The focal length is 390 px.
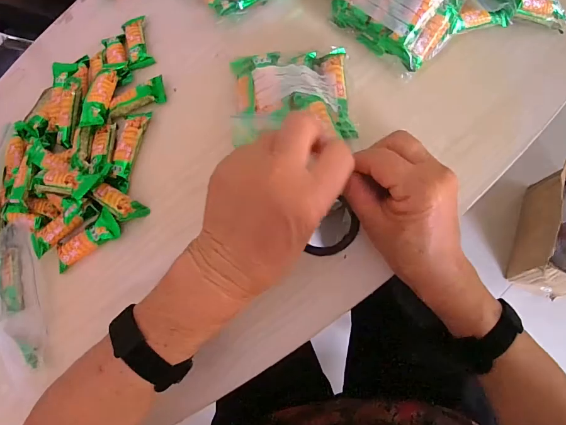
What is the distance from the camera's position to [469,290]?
0.25 m

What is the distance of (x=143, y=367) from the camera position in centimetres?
23.1

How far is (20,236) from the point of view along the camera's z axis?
1.197 feet

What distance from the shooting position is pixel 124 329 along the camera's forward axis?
23.4cm

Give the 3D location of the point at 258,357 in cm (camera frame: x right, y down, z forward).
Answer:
(-1.8, 12.3, 31.1)

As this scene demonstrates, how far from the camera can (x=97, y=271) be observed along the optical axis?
13.93 inches

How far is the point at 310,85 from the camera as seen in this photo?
0.31 meters

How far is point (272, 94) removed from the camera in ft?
1.04

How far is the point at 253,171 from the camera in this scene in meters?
0.23

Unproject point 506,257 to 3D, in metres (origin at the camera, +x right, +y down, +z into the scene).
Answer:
(0.597, 0.114, 0.895)

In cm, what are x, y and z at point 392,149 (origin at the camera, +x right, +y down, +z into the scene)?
(7.7, -4.3, 25.9)

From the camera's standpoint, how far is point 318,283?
1.017 ft
